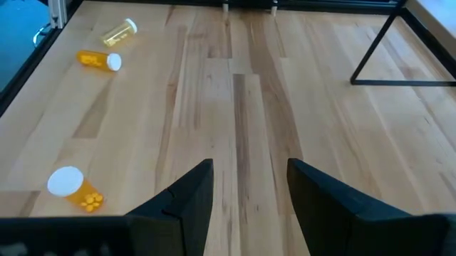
gripper aim correction toward the cap at (65, 180) - left: 16 cm, then down: 6 cm
lateral correction for the yellow-orange medicine bottle at (107, 61) - left: 21 cm
axial distance tip to the cap at (65, 180) - 8 cm
the yellow-orange medicine bottle at (107, 61) forward separation from fingertips along the gripper's pointing direction - 27 cm
